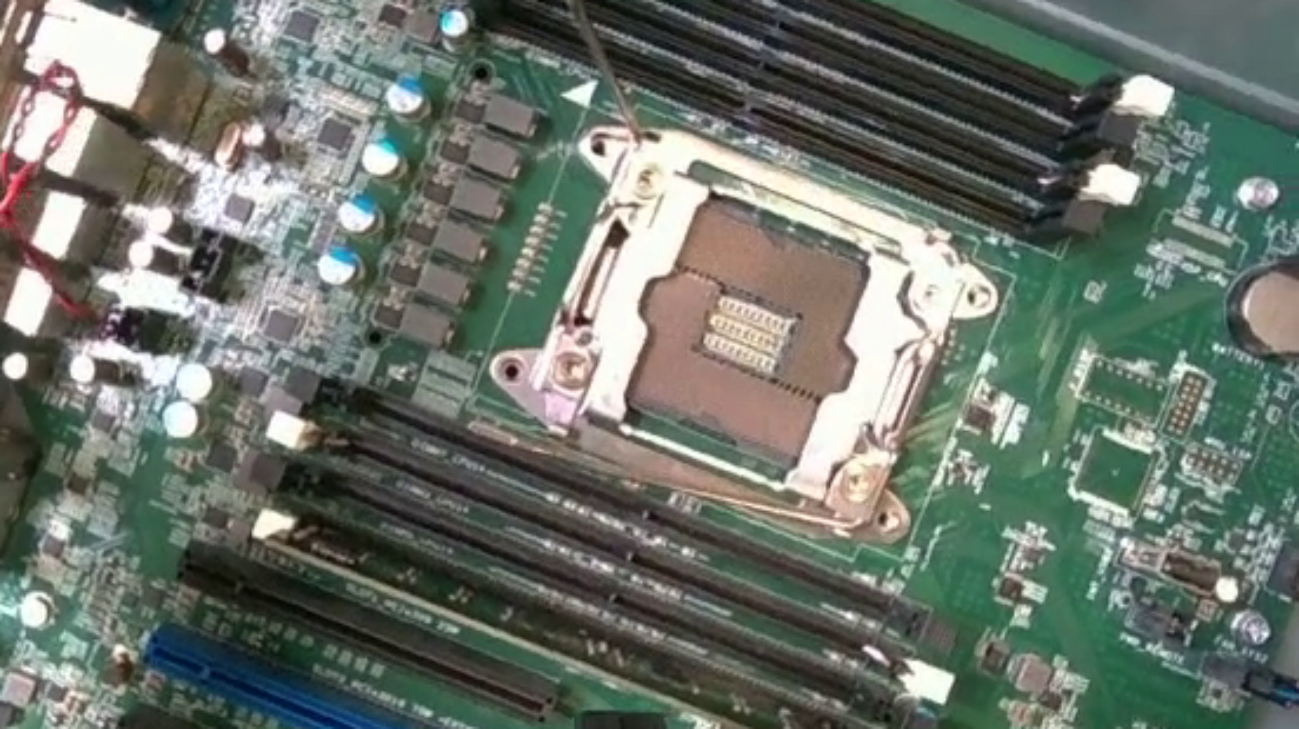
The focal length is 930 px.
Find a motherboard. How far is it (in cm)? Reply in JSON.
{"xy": [838, 415], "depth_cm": 21.0}
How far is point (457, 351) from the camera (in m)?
0.21
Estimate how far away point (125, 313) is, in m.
0.20
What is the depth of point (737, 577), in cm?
21.4
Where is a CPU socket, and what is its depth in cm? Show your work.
Location: (744, 344)
Edge pixels: (575, 270), (916, 405)
Size in pixels = √((916 - 575)² + (405 - 270)²) = 367 px
Real size ≈ 8.4 cm
Distance = focal length · real size / size in pixels = 930 · 8.4 / 367 = 21.3 cm
